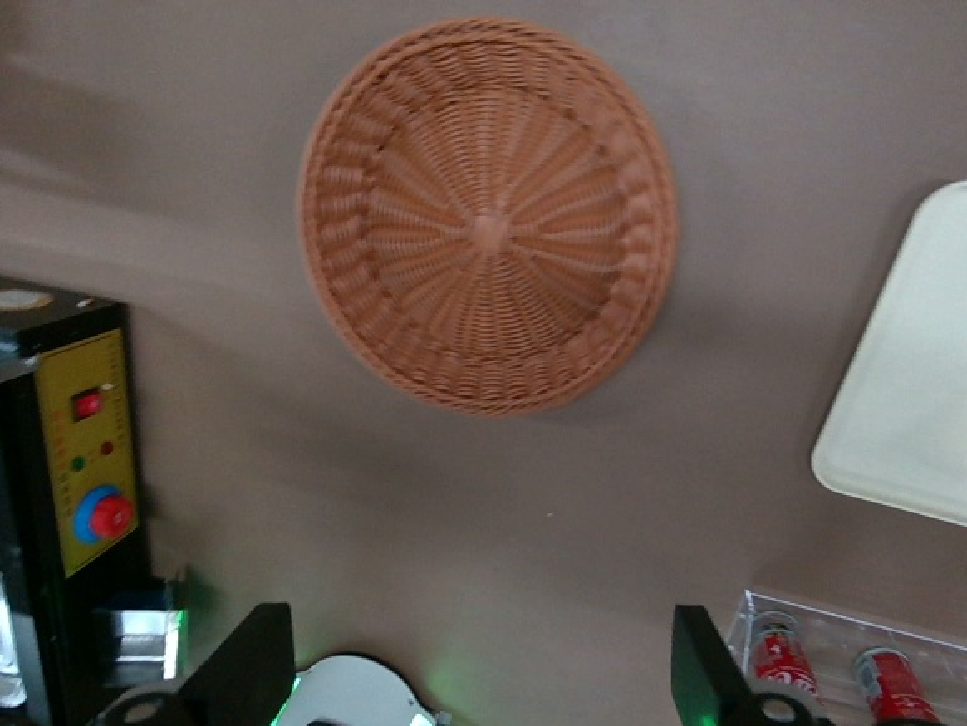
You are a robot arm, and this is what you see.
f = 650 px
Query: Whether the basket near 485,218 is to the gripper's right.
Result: No
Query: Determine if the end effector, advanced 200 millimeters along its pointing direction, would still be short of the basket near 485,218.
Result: Yes
